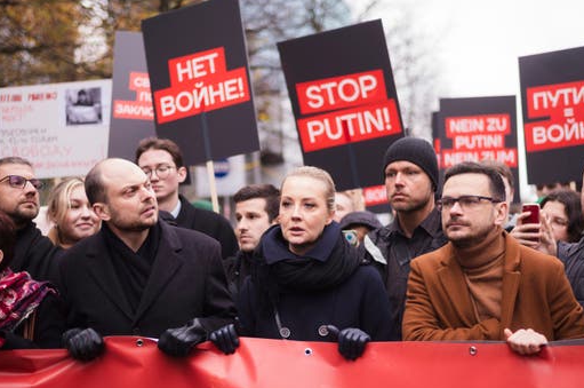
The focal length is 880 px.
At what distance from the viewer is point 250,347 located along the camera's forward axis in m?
3.93

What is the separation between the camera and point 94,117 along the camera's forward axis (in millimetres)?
9652

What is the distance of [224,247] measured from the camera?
6.33 metres

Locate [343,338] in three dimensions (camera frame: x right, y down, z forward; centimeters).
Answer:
(22, 61, 375)

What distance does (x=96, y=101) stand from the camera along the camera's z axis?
9.61 m

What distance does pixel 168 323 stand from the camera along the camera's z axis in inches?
164

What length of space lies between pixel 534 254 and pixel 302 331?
1.11 meters

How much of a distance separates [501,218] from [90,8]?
39.7 ft

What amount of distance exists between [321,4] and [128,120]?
14.8 meters

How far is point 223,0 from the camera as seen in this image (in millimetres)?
7189

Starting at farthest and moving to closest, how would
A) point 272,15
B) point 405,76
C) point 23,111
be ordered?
point 405,76 > point 272,15 > point 23,111

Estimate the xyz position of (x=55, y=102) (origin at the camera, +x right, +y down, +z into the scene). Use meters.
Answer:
(-2.59, -1.00, 9.58)

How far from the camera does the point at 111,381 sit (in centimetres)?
396

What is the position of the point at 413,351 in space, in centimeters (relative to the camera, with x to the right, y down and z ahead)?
(52, 67, 379)

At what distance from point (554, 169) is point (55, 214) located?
4.59 meters

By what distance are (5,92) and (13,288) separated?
19.7 feet

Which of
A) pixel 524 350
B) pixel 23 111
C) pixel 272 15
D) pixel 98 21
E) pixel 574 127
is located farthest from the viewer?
pixel 272 15

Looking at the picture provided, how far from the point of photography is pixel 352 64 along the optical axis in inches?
276

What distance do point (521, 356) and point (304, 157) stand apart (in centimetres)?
366

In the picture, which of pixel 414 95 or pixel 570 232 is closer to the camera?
pixel 570 232

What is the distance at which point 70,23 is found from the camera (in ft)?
53.4

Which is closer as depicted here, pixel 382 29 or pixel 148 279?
pixel 148 279

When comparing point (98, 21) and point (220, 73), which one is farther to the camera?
point (98, 21)
